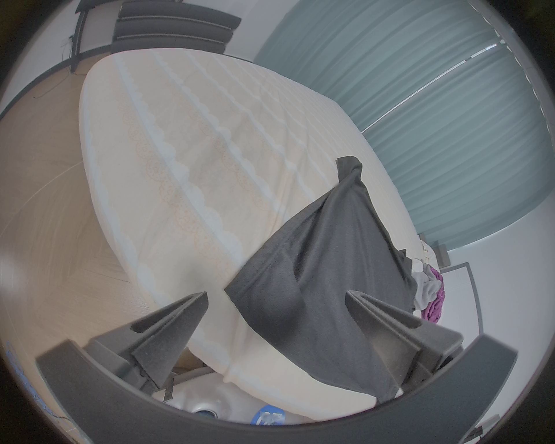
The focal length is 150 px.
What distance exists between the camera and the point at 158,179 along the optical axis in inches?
4.33

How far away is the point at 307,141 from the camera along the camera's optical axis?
29.8 cm

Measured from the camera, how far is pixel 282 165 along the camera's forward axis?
0.704 feet

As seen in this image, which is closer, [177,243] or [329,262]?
[177,243]

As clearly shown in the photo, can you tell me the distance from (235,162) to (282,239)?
0.105 m

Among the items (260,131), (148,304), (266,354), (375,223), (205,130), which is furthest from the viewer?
(375,223)

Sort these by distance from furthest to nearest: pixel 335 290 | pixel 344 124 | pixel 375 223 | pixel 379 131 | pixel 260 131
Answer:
pixel 379 131
pixel 344 124
pixel 375 223
pixel 260 131
pixel 335 290

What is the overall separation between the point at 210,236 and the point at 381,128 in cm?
171.1

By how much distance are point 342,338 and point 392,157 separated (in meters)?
1.669

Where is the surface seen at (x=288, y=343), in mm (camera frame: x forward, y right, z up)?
(124, 11, -121)

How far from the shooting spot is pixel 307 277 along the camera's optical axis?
0.161m

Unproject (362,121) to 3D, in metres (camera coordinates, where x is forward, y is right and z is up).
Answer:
(1.189, 0.841, 1.000)

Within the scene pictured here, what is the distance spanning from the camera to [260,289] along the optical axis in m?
0.130

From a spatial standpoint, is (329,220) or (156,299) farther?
(329,220)

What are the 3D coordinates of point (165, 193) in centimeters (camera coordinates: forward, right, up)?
(11.1, -9.7, 2.5)

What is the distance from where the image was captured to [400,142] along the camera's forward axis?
106.4 cm

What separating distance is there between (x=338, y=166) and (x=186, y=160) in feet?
1.080

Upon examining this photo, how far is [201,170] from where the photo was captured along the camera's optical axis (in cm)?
13.7

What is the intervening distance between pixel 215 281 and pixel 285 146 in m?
0.227

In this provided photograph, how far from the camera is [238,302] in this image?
0.381 feet

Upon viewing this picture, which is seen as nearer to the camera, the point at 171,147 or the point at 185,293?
the point at 185,293

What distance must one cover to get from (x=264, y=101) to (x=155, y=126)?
0.246 meters

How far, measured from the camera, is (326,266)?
7.29 inches
